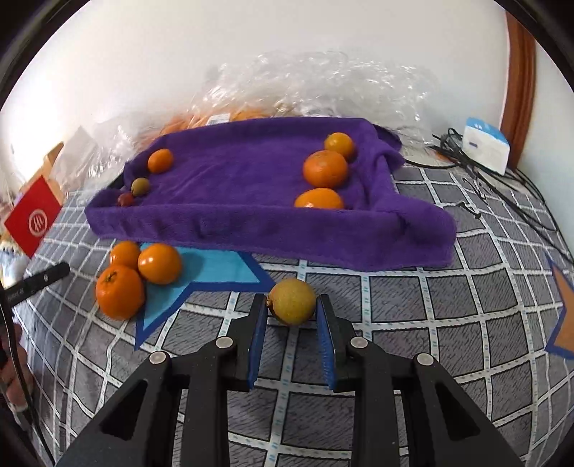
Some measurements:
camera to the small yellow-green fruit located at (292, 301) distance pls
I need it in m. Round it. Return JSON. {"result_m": 0.11}
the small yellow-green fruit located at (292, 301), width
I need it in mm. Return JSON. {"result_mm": 26}
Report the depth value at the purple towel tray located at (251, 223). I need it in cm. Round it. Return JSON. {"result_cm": 15}
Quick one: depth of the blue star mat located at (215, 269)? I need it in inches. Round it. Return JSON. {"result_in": 6}
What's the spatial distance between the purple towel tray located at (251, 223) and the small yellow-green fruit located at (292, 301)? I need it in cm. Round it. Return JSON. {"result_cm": 6}
